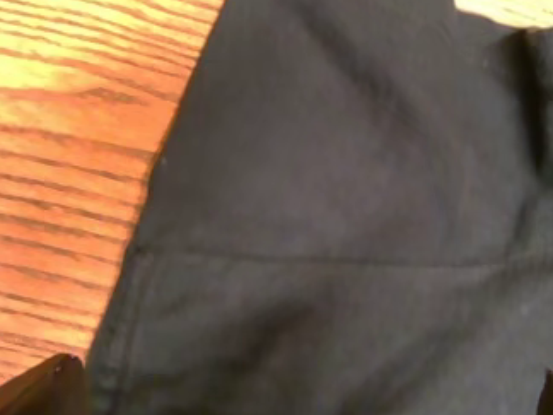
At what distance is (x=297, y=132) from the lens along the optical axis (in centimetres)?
18.2

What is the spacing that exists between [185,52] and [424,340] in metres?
0.123

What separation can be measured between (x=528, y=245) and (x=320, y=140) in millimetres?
80

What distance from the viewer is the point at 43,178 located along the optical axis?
0.587 ft

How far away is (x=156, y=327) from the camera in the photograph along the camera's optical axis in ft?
0.594

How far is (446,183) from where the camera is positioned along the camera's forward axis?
18.4 cm

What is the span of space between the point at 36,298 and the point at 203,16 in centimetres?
10.4

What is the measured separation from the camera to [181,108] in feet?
0.591

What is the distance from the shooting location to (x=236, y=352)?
0.182m

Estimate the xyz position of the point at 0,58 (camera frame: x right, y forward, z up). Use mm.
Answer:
(-86, 178, 46)

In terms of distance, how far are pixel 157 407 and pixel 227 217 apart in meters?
0.064

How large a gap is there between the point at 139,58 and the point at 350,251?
9.2 cm

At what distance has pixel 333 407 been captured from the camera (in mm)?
184

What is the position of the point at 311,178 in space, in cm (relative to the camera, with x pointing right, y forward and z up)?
(1.2, 18.2, 1.0)

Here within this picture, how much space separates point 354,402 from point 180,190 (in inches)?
3.54

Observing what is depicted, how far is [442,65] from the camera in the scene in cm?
18.3

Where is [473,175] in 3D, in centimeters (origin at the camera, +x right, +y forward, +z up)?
(6.7, 18.4, 1.1)

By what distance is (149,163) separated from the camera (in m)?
0.180
